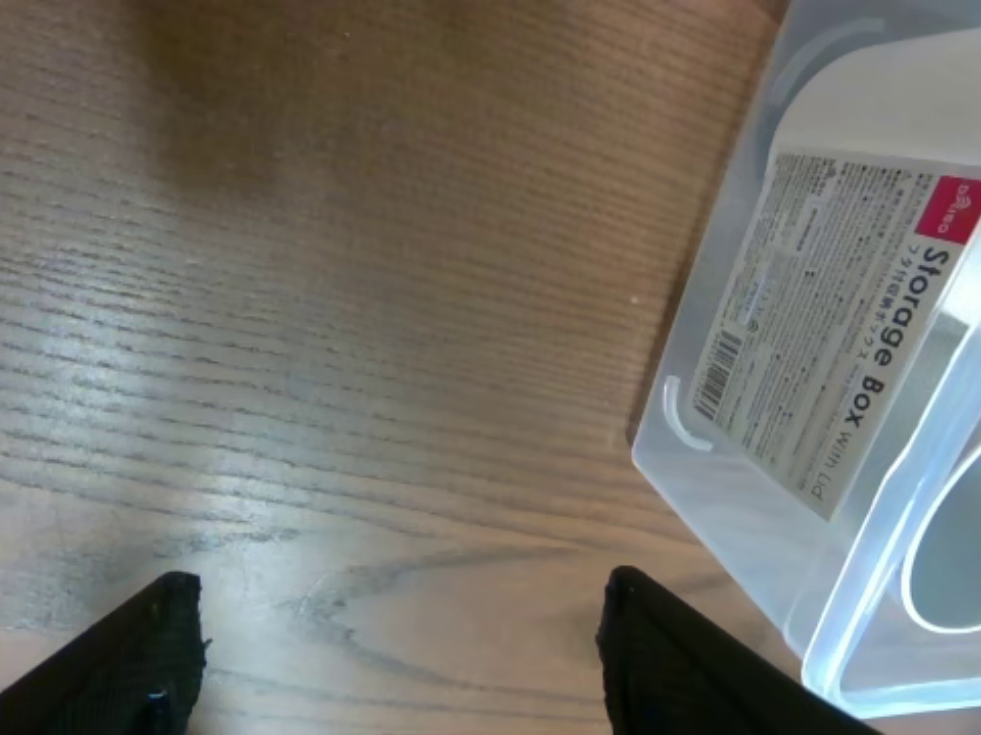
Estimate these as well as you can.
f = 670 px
Looking down the gripper's axis, the fingertips are behind the container at (838, 425) by 5.4 cm.
With the gripper as reference, the container at (838, 425) sits to the right.
